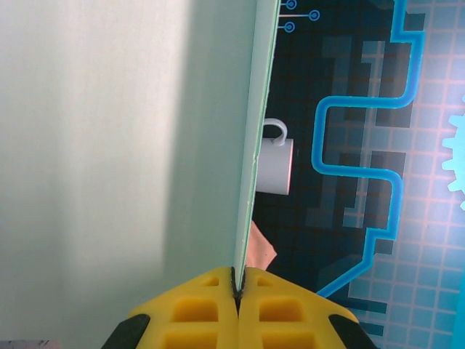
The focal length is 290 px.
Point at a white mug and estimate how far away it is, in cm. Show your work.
Position in the image: (275, 156)
Opposite edges: (272, 192), (279, 120)
Span in the image = √((279 − 272)² + (192 − 120)²) = 72 px
True span ≈ 10.2 cm
Depth = focal length × true span / span in the image = 290 × 10.2 / 72 = 41.1 cm
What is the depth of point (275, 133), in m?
0.41
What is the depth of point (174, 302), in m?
0.07
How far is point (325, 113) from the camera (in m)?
0.48
